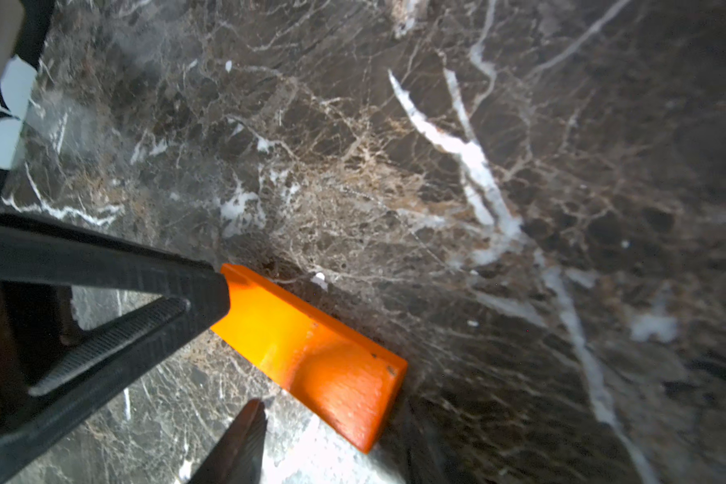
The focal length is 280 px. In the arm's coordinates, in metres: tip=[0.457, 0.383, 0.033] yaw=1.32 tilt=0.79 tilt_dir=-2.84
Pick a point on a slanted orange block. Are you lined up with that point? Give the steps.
Slanted orange block: at (328, 364)
Where the gripper would land, going straight down: (330, 410)
Gap right in the image: about 0.001 m
Gap up in the image: about 0.014 m
Image right, in the arm's axes = (cos(yaw), sin(yaw)) = (cos(1.32), sin(1.32)) = (0.248, 0.969)
Image up, in the arm's axes = (-sin(yaw), cos(yaw)) = (-0.969, 0.248)
Move = gap right * image right + gap up * image up = 0.001 * (0.248, 0.969) + 0.014 * (-0.969, 0.248) = (-0.013, 0.004) m
Target = tip + move = (0.457, 0.383) + (-0.013, 0.004) = (0.444, 0.387) m
Length of the move = sqrt((-0.013)^2 + 0.004^2) = 0.014 m
Lined up (within 0.02 m)? 0.014 < 0.02, so yes
